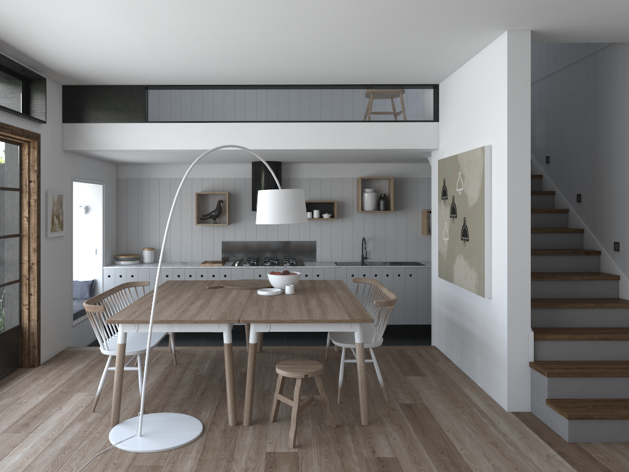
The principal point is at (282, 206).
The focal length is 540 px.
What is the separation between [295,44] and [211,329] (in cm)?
233

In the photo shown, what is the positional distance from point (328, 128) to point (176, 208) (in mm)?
2896

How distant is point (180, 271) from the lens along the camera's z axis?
23.5 feet

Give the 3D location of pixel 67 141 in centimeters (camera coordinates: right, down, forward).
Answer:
(-232, -71, 582)

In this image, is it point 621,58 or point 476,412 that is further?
point 621,58

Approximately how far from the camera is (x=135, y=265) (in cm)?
728

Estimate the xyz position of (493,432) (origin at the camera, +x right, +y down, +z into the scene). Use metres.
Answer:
(1.43, 1.53, 3.67)

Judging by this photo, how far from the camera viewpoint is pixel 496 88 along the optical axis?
4.25m

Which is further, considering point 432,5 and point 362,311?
point 362,311

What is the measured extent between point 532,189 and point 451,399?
9.16 ft

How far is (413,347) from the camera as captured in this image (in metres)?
5.90

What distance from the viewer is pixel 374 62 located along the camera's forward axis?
4.94m

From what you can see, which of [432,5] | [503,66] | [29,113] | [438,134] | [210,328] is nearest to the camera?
[432,5]

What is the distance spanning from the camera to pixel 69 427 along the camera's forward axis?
379 cm

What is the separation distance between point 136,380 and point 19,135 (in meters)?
2.43

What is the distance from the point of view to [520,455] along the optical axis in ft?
11.0

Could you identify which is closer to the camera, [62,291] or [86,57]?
[86,57]

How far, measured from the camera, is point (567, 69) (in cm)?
550

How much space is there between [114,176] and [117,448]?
15.7 ft

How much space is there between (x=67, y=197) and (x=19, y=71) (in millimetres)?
1516

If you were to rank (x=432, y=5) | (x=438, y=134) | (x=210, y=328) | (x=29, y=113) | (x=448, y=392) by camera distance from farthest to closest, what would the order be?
1. (x=438, y=134)
2. (x=29, y=113)
3. (x=448, y=392)
4. (x=210, y=328)
5. (x=432, y=5)

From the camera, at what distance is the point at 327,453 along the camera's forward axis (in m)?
3.38

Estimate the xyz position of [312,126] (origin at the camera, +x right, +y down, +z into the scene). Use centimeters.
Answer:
(31, -86, 582)
